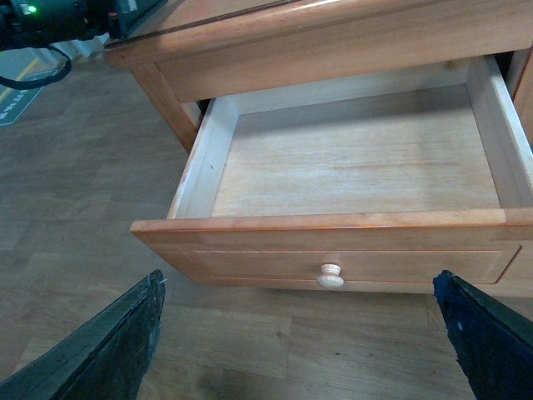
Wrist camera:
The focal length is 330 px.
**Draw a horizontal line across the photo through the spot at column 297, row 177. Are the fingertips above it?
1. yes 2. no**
2.

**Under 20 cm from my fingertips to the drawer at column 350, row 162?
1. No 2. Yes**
1.

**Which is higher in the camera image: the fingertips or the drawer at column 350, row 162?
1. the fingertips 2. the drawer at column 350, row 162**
2.

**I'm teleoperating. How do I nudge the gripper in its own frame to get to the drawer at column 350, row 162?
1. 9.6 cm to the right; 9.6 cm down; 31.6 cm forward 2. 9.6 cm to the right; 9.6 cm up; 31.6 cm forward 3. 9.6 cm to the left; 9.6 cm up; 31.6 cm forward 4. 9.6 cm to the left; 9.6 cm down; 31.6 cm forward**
1.

